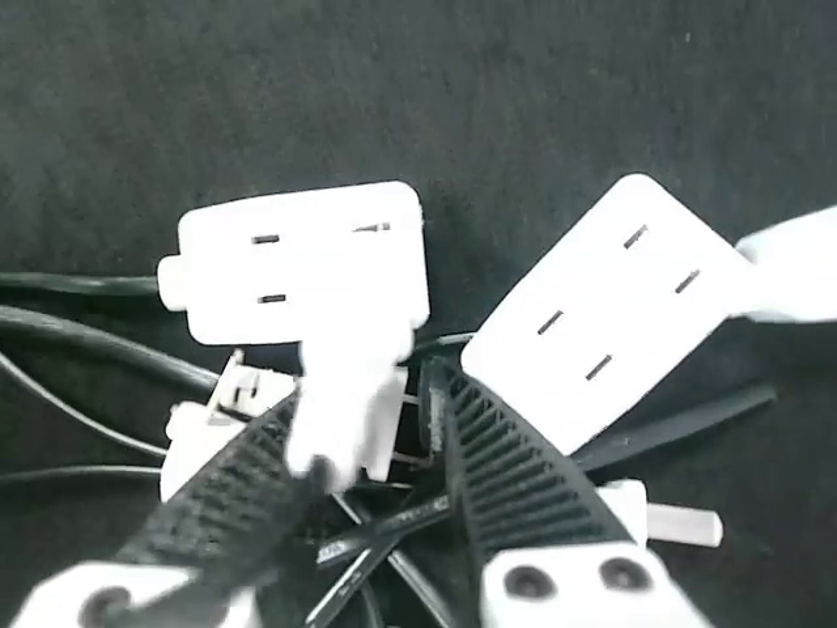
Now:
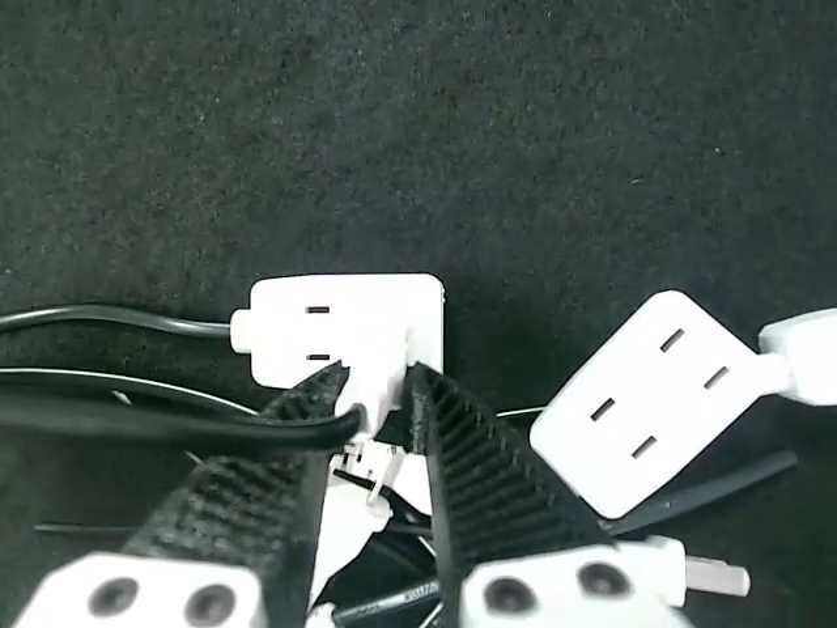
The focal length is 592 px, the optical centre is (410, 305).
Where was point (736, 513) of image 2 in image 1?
[706, 456]
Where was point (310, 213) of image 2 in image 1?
[207, 102]
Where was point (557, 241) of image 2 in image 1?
[502, 138]
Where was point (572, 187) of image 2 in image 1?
[519, 75]
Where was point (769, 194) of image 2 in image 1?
[743, 85]
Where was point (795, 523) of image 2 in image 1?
[773, 467]
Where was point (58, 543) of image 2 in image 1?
out of view
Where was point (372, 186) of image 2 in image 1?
[282, 70]
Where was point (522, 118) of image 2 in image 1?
out of view
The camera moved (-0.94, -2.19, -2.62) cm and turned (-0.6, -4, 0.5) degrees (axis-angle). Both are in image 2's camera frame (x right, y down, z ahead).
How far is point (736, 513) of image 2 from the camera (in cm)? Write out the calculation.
Same point in image 1: (706, 456)
Lens distortion: small
Corrected for the turn = (706, 456) rotated by (0.6, 4, -0.5) degrees = (760, 452)
Disparity in y = 452 - 513 = -61 px
Pixels from centre = 452 - 305 = 147 px
Depth = (focal length * move down - pixels from centre * move ahead) / disparity = (592 * (-2.19) - 147 * (-2.62)) / (-61) = (-1296.48 - (-385.14)) / (-61) = -911.34 / (-61) = 14.9 cm
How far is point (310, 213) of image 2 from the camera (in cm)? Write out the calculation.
Same point in image 1: (207, 102)
Lens distortion: small
Corrected for the turn = (207, 102) rotated by (0.6, 4, -0.5) degrees = (250, 101)
Disparity in y = 101 - 213 = -112 px
Pixels from centre = 101 - 305 = -204 px
Depth = (focal length * move down - pixels from centre * move ahead) / disparity = (592 * (-2.19) - (-204) * (-2.62)) / (-112) = (-1296.48 - 534.48) / (-112) = -1830.96 / (-112) = 16.3 cm
